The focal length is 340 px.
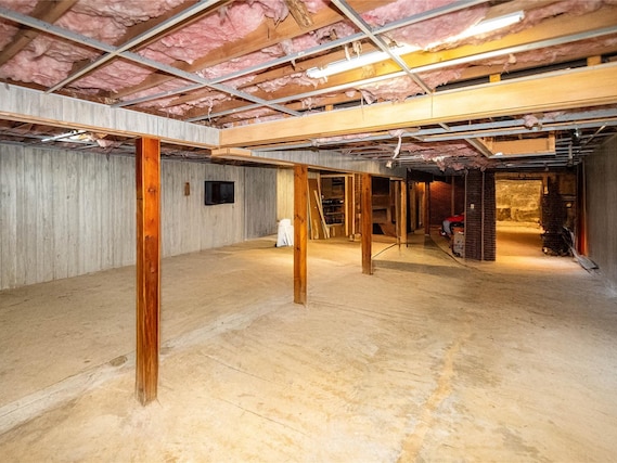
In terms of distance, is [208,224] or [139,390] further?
[208,224]

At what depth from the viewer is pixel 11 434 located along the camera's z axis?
210cm

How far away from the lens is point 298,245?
14.9 feet

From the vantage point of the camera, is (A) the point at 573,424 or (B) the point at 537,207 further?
(B) the point at 537,207

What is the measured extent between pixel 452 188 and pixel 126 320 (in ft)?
38.8

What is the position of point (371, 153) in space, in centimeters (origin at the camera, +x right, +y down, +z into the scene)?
(96, -118, 522)

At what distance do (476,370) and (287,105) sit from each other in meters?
2.60

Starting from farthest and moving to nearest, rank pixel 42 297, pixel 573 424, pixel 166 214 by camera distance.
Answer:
1. pixel 166 214
2. pixel 42 297
3. pixel 573 424

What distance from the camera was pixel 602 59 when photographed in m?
1.74

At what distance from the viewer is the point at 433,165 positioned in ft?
23.8

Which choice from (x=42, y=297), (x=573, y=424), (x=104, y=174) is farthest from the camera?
(x=104, y=174)

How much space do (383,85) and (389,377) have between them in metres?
2.15

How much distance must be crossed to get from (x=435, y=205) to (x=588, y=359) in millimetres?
11076

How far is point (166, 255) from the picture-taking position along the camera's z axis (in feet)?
24.2

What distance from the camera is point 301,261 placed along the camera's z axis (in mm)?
4528

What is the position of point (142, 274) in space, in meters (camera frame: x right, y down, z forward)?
(-1.16, 0.30, 2.42)

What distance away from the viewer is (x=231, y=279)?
556cm

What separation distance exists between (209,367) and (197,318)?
103 centimetres

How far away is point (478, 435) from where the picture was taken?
2.05 m

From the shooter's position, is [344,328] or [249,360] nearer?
[249,360]

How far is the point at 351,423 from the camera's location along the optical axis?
2174mm

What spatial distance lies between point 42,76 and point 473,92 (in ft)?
7.97

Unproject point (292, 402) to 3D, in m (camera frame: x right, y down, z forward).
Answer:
(-0.11, 1.19, 2.39)
